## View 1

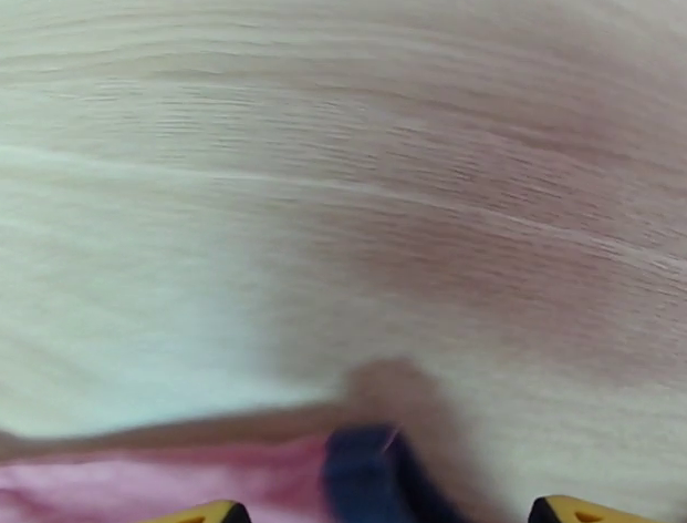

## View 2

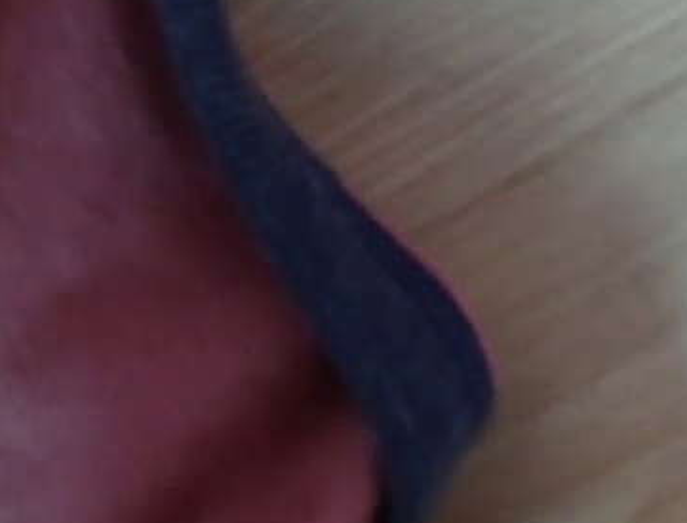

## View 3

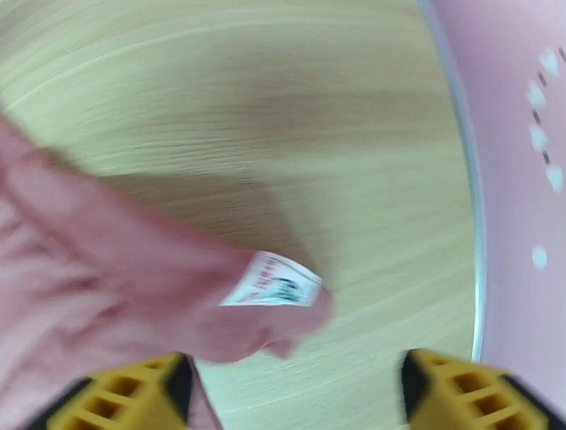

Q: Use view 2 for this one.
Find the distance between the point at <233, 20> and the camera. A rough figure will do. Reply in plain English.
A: Estimated at 8 centimetres.
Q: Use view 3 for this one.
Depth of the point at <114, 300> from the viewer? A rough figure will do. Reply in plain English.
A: Approximately 18 centimetres.
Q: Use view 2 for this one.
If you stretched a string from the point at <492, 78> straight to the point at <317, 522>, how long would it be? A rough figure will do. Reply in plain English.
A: Somewhere around 5 centimetres.
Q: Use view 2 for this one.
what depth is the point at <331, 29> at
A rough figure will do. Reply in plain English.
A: The camera is 8 centimetres from the point at <331, 29>.
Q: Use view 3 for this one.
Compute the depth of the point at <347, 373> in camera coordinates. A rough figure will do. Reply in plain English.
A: Close to 23 centimetres.
